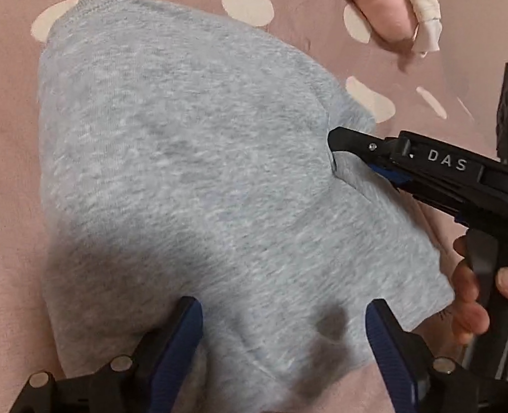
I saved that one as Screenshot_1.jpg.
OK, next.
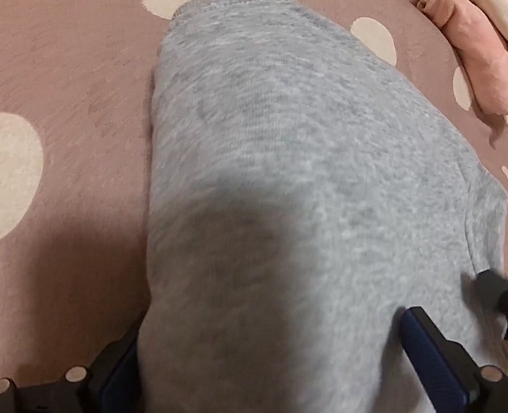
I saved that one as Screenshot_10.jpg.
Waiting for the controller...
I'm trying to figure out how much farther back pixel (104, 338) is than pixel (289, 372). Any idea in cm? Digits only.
3.2

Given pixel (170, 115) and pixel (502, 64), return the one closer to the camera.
pixel (170, 115)

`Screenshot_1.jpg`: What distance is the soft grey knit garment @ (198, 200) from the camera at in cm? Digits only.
12.6

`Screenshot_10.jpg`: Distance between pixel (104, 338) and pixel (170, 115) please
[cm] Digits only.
8.3

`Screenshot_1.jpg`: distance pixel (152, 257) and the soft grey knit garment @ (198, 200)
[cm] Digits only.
3.0

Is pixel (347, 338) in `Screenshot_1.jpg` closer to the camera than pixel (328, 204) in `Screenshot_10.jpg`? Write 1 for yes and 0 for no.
0

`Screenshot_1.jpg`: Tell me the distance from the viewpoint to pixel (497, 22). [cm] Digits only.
61.9

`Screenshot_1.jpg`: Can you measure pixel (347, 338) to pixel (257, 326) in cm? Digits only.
4.8

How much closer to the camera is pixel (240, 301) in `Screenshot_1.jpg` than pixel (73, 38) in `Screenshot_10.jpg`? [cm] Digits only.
2.4

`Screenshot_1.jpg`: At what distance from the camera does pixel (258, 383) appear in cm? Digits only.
10.9

